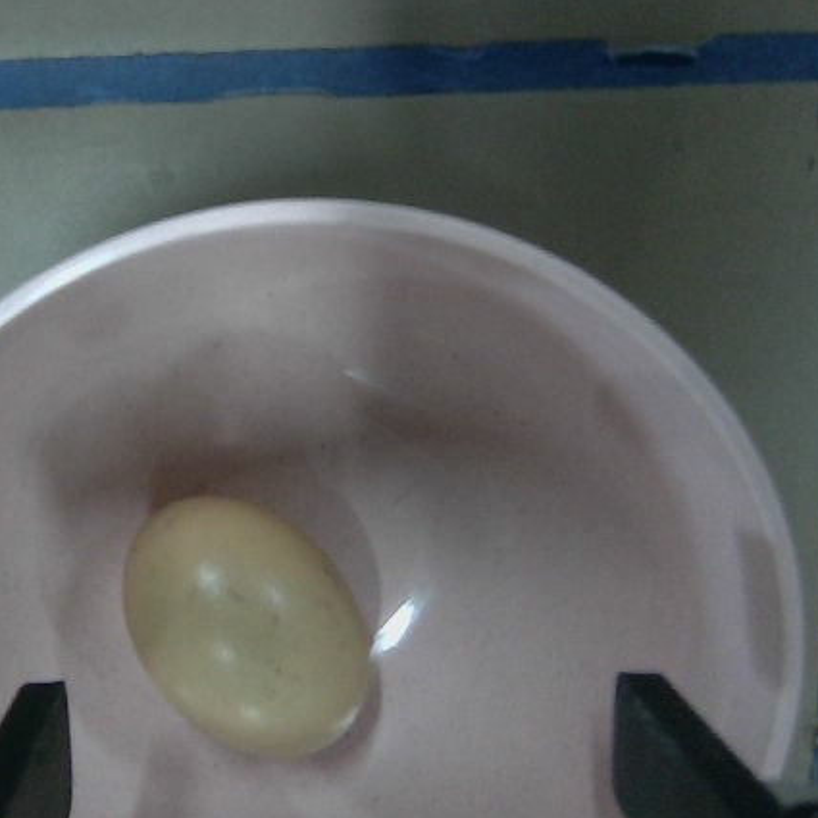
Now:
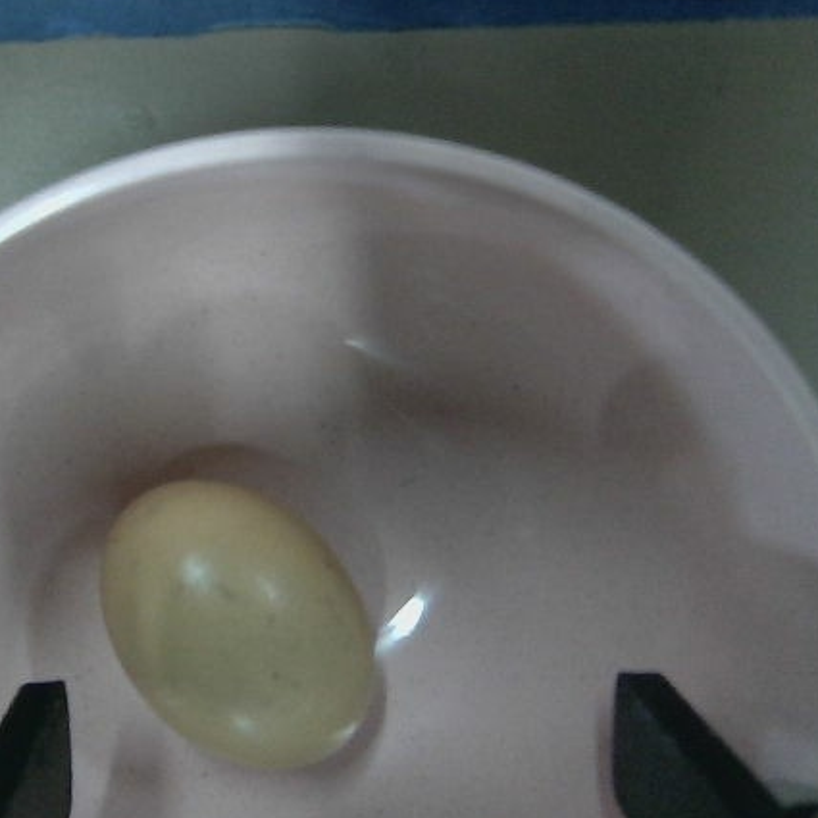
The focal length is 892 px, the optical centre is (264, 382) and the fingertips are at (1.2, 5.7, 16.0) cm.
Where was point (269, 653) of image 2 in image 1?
[273, 650]
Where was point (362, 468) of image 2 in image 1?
[359, 485]
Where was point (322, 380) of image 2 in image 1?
[322, 405]
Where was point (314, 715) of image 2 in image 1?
[314, 707]
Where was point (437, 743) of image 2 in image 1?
[429, 737]
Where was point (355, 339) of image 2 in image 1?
[352, 370]
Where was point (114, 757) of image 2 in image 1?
[133, 746]
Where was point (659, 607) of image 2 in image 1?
[625, 609]
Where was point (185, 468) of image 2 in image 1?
[199, 484]
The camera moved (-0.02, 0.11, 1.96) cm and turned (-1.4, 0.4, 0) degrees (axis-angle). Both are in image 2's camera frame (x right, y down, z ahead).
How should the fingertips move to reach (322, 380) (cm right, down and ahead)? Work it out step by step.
Same point in image 1: (322, 405)
Lens distortion: small
Corrected for the turn = (322, 405) rotated by (1.4, -0.4, 0) degrees = (316, 383)
Parallax in x = 316 - 322 = -6 px, too small to triangulate
Depth ~ 17.2 cm
Right of the camera = (x - centre x) * depth / focal length = (322 - 264) * 17.2 / 892 = 1.1 cm
Down from the camera = (y - centre y) * depth / focal length = (380 - 382) * 17.2 / 892 = 0.0 cm
From the fingertips = (right, down, depth) - fingertips = (1.1, 0.0, 17.2) - (1.2, 5.7, 16.0) = (-0.1, -5.7, 1.2) cm
Between the fingers? no
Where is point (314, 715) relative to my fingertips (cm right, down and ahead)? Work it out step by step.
Same point in image 1: (314, 707)
Lens distortion: small
Corrected for the turn = (314, 707) rotated by (1.4, -0.4, 0) degrees = (307, 682)
Parallax in y = 682 - 715 = -33 px
Pixels from centre = 682 - 382 = 300 px
Depth = (focal length * move down - pixels from centre * move ahead) / parallax = (892 * 0.11 - 300 * 1.96) / (-33) = (98.12 - 588) / (-33) = -489.88 / (-33) = 14.8 cm
Right of the camera = (x - centre x) * depth / focal length = (314 - 264) * 14.8 / 892 = 0.8 cm
Down from the camera = (y - centre y) * depth / focal length = (715 - 382) * 14.8 / 892 = 5.5 cm
From the fingertips = (right, down, depth) - fingertips = (0.8, 5.5, 14.8) - (1.2, 5.7, 16.0) = (-0.4, -0.2, -1.2) cm
Between the fingers? yes
